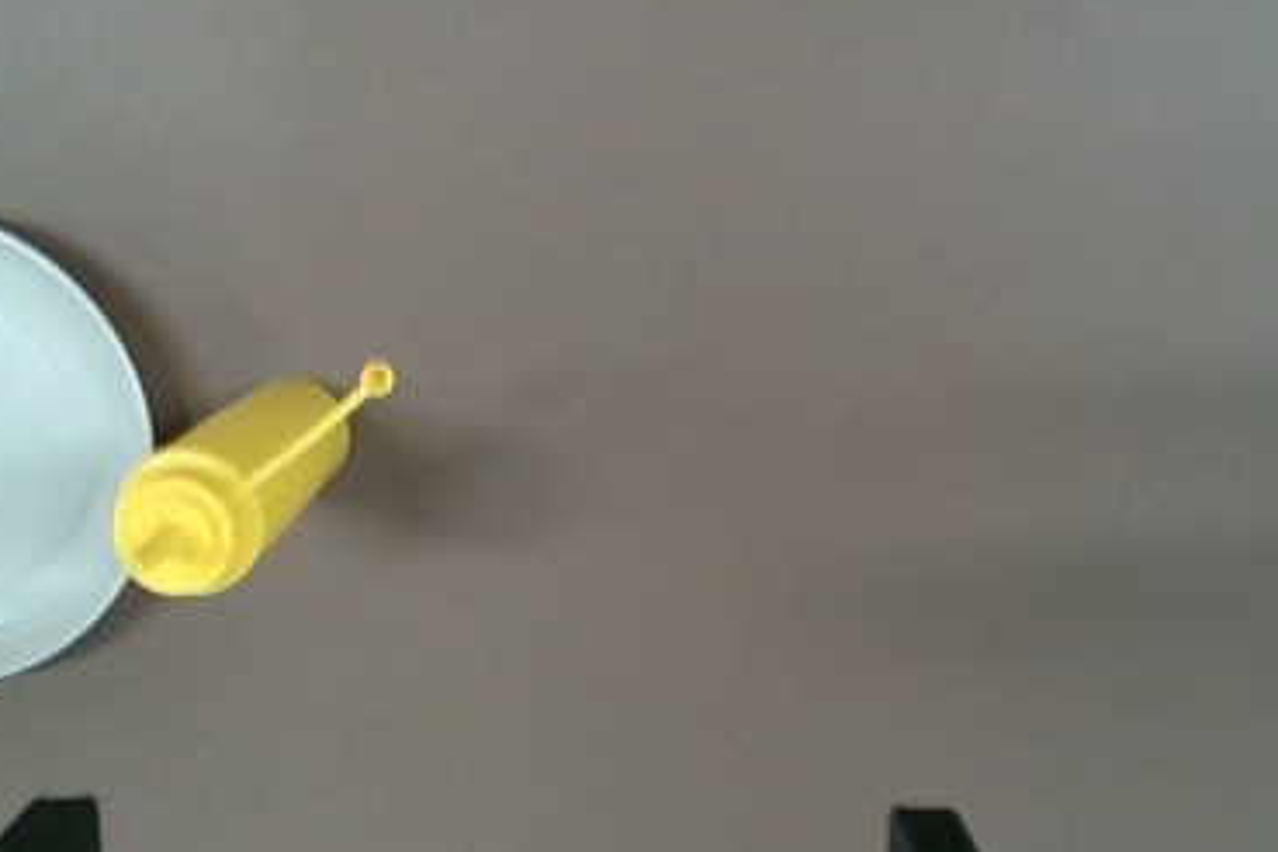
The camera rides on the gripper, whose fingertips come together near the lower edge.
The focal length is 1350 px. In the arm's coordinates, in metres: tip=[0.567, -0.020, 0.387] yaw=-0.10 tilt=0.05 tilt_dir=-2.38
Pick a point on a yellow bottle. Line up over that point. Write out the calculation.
Yellow bottle: at (213, 500)
Going straight down, the gripper lands at: (589, 349)
Offset right in the picture ≈ -0.111 m
Offset up in the picture ≈ -0.023 m
Picture right, in the arm's axes = (cos(yaw), sin(yaw)) = (cos(-0.10), sin(-0.10)) = (0.995, -0.100)
Picture up, in the arm's axes = (-sin(yaw), cos(yaw)) = (0.100, 0.995)
Move = offset right * picture right + offset up * picture up = -0.111 * (0.995, -0.100) + (-0.023) * (0.100, 0.995) = (-0.113, -0.012) m
Target = tip + move = (0.567, -0.020) + (-0.113, -0.012) = (0.454, -0.032) m
Distance to move = sqrt((-0.113)^2 + (-0.012)^2) = 0.114 m
Lined up before moving (within 0.02 m)? 0.114 >= 0.02, so no
